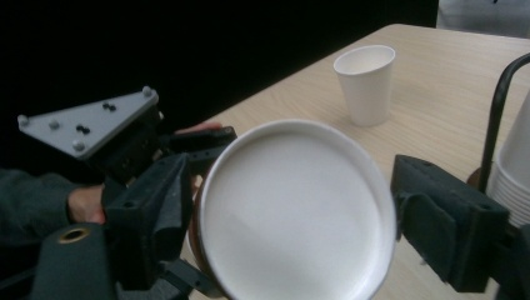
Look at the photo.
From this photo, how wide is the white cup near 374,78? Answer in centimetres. 6.0 cm, roughly.
